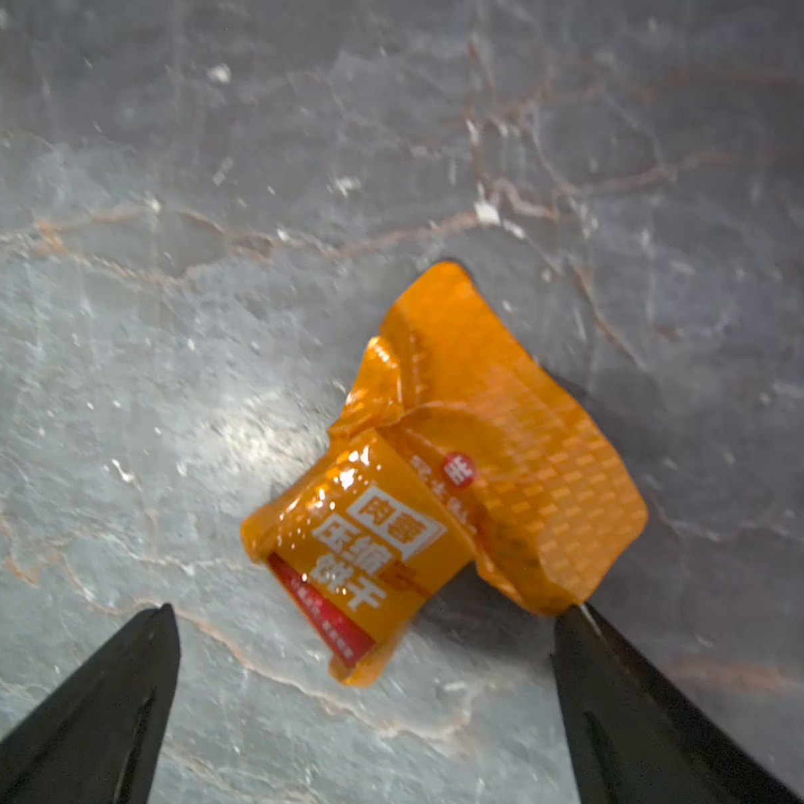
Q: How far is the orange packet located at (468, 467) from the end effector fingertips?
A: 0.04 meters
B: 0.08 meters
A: A
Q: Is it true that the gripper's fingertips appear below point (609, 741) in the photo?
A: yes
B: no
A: B
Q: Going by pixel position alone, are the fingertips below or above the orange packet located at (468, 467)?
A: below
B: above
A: A
